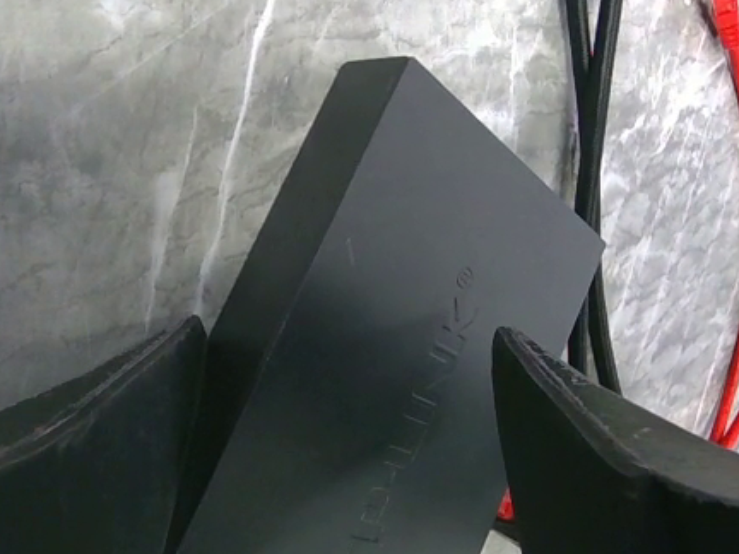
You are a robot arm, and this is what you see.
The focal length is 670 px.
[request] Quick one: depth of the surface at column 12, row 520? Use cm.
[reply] Looks like 7.4 cm.
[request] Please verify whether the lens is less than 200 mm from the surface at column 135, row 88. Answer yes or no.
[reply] yes
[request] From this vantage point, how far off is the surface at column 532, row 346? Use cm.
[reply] Looks like 13.2 cm.
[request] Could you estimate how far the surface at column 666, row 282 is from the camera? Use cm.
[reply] Close to 29.1 cm.
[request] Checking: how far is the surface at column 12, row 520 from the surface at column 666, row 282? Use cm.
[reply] It's about 27.6 cm.
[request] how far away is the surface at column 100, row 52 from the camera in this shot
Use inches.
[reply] Estimated at 5.1 in.
